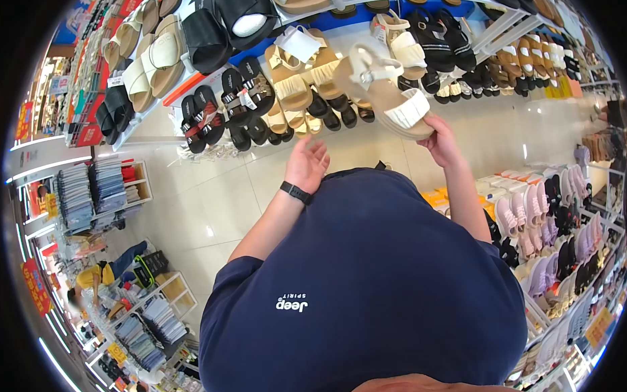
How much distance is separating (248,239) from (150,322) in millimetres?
2474

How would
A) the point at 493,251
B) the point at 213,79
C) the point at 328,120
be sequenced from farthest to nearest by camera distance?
the point at 328,120
the point at 213,79
the point at 493,251

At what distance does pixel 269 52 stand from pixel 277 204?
0.48 m

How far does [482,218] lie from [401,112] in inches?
10.96

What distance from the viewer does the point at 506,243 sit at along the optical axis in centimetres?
81.9

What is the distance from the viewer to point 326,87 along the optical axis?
1.764 ft

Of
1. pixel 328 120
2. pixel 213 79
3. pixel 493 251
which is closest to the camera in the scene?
pixel 493 251

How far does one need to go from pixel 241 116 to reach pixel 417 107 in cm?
51.2

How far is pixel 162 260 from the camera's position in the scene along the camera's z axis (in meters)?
2.51

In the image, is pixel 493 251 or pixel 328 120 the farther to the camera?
pixel 328 120

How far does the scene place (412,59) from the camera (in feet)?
1.46

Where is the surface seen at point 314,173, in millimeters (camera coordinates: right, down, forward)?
(3, -47, 445)

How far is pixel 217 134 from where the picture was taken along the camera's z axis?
64.0 centimetres

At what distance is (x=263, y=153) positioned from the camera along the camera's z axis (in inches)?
66.27

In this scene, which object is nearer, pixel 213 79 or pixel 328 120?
pixel 213 79

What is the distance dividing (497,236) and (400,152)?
3.074ft

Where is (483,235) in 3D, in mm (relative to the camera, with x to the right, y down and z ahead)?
(353, 81, 316)

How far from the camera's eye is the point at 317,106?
883 millimetres

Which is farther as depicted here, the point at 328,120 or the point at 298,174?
the point at 328,120

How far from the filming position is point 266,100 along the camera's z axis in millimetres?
577

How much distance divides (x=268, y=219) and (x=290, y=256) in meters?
0.14

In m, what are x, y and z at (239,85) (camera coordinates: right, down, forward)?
(-0.252, -0.368, 0.588)

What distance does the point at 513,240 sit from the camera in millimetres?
770
